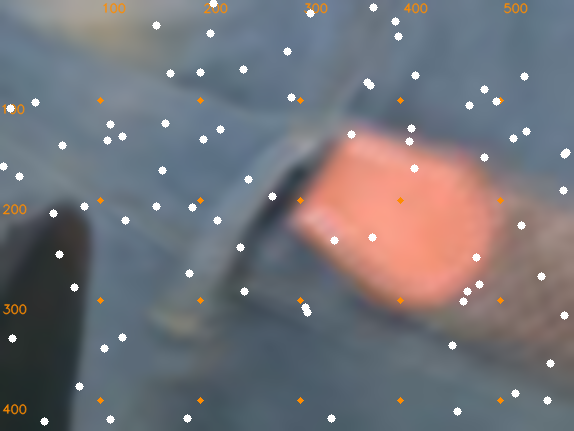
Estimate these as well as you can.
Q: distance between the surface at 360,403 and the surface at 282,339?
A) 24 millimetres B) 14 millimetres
A)
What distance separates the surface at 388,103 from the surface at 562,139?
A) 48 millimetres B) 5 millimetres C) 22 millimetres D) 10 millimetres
A)
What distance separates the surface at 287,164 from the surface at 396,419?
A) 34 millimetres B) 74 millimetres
B)
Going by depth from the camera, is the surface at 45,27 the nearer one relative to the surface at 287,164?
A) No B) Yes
A)
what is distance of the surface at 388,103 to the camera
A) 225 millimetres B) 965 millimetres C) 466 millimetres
A)
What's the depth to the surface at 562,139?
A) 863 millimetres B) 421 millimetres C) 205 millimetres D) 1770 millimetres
C)
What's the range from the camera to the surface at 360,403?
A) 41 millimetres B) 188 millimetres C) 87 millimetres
B)
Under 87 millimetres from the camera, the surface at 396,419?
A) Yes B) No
B)
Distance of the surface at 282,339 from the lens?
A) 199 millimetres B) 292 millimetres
A)
